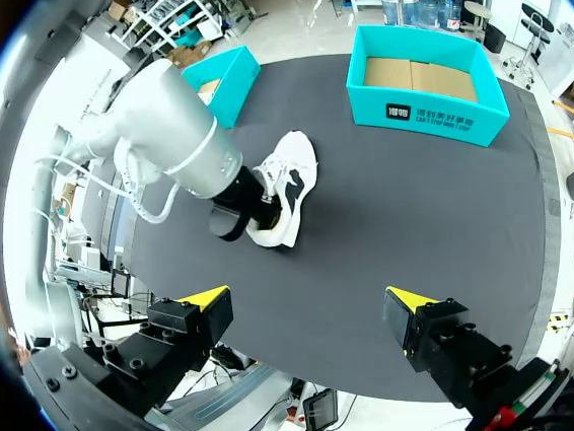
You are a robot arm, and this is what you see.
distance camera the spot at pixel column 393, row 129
448 millimeters.
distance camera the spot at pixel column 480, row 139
325 millimeters.
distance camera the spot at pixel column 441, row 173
383 millimeters.
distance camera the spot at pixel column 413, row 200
403 millimeters.
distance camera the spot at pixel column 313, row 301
447 millimeters.
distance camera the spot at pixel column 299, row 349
435 millimeters.
